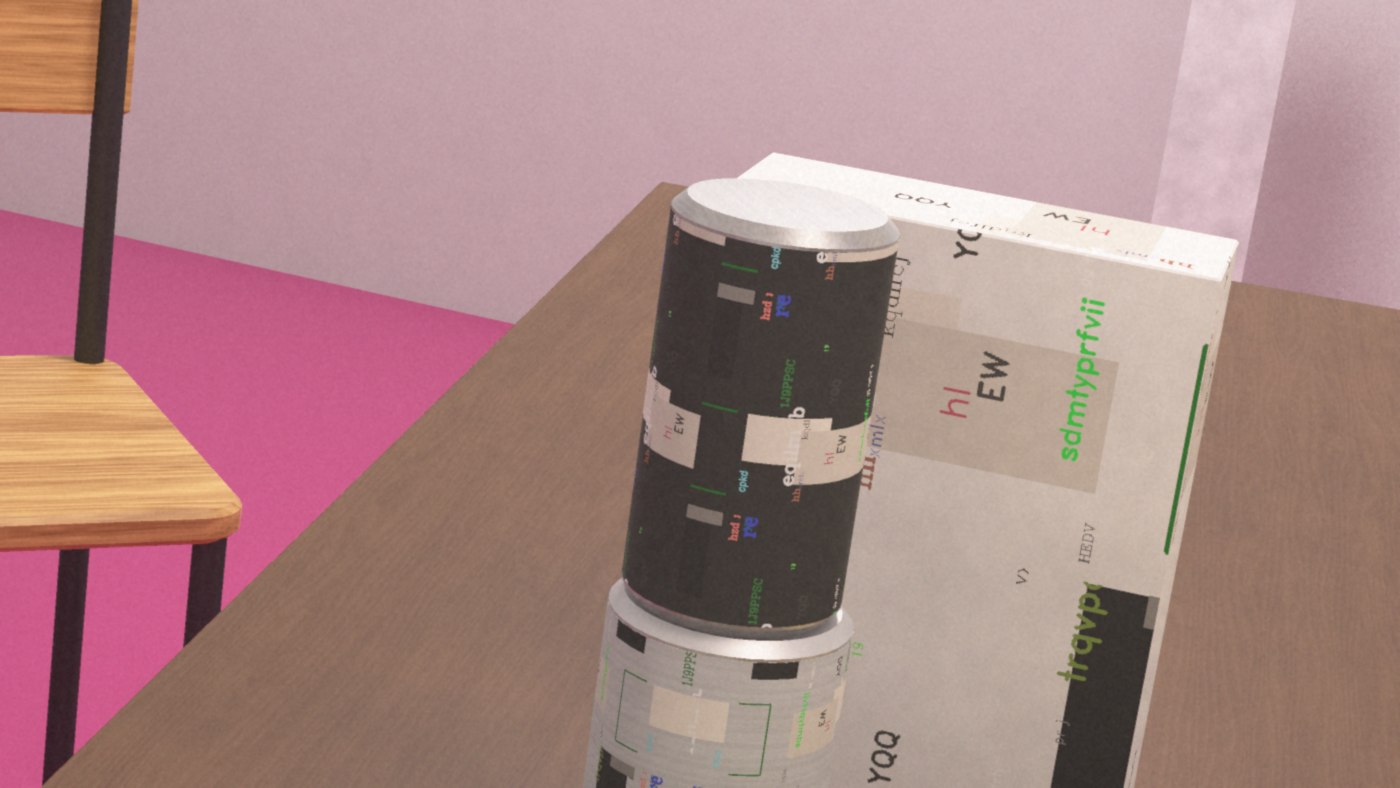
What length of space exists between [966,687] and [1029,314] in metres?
0.131

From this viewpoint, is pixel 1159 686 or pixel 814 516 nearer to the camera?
pixel 814 516

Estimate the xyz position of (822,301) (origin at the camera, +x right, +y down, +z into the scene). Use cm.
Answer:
(3.4, -2.6, 81.1)

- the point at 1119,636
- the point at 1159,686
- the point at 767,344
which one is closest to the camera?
the point at 767,344

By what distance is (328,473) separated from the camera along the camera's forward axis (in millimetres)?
3875

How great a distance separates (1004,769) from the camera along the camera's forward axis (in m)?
0.986

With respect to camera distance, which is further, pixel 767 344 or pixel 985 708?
pixel 985 708

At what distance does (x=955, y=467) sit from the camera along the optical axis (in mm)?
964

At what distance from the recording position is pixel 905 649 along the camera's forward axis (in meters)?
0.984

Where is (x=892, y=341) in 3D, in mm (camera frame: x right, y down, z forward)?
(63, -17, 959)

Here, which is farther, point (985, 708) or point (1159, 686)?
point (1159, 686)

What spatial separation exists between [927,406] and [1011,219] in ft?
0.224

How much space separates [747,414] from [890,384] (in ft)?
0.500

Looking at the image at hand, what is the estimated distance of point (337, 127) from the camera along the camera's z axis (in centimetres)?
470.1

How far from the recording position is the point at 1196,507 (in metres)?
1.383

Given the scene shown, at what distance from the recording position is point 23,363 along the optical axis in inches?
104.66

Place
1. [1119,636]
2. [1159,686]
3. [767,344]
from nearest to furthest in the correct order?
[767,344] < [1119,636] < [1159,686]

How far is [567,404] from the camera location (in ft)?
4.611

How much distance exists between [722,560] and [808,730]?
0.062 metres

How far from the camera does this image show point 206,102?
4.765 m

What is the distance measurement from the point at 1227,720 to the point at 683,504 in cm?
37.5

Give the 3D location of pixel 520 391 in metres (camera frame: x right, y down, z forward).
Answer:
(-0.087, -0.001, 1.416)

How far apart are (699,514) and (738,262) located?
7.5 centimetres
